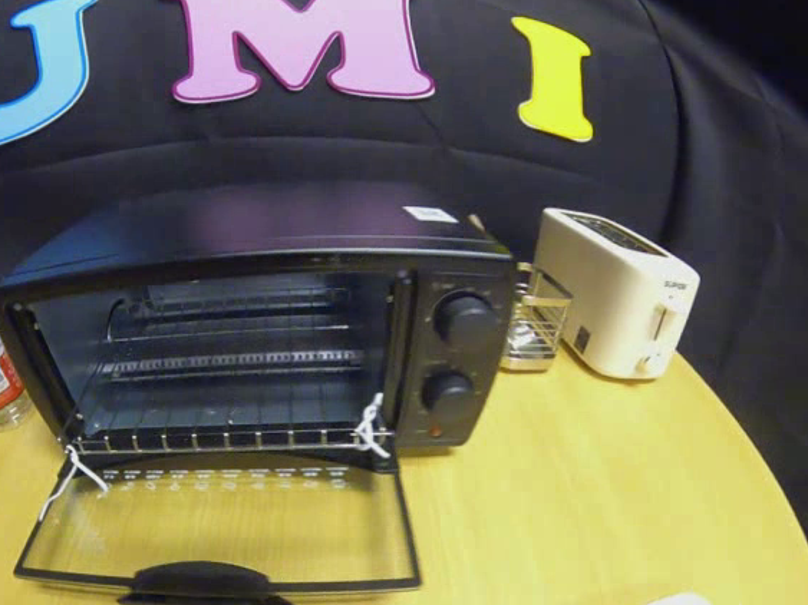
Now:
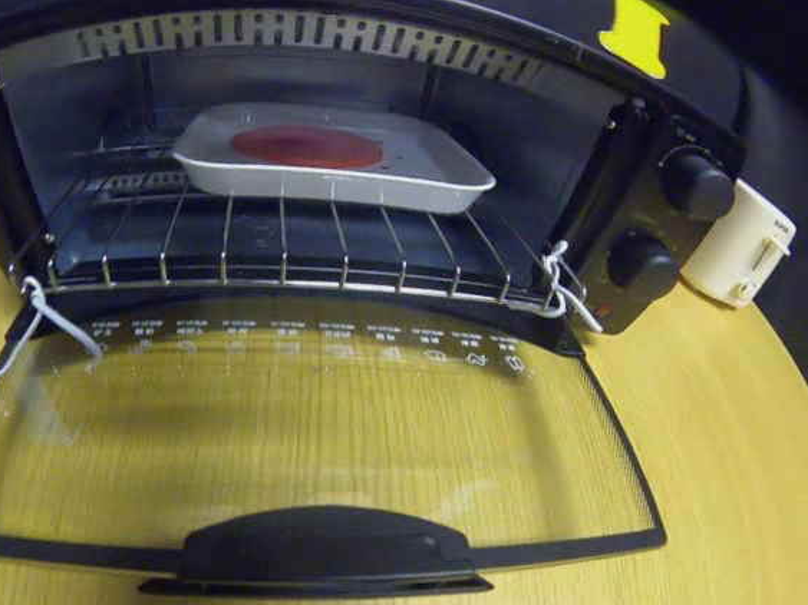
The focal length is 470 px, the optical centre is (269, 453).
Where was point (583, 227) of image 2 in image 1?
[393, 376]
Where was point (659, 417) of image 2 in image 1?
[504, 500]
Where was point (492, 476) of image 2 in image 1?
[337, 552]
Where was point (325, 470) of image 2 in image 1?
[229, 551]
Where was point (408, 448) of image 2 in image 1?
[281, 537]
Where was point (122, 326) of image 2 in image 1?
[119, 473]
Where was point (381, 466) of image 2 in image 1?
[262, 548]
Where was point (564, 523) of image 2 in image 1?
[388, 581]
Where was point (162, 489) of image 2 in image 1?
[141, 561]
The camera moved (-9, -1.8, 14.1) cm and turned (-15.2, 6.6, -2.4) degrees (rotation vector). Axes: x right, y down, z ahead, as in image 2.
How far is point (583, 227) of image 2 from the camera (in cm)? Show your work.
Match in image 1: (393, 376)
Lens distortion: too large to triangulate
Estimated depth ≈ 15.7 cm
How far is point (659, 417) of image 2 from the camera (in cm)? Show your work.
Match in image 1: (504, 500)
Lens distortion: too large to triangulate
Estimated depth ≈ 20.9 cm
